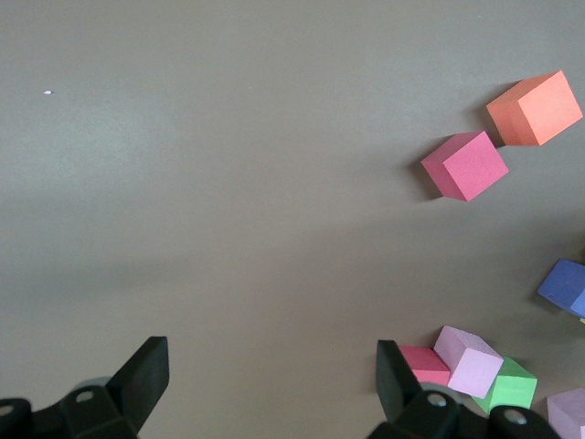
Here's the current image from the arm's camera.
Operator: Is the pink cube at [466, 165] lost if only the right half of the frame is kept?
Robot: no
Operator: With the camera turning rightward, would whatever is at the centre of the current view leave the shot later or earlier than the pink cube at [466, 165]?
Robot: earlier
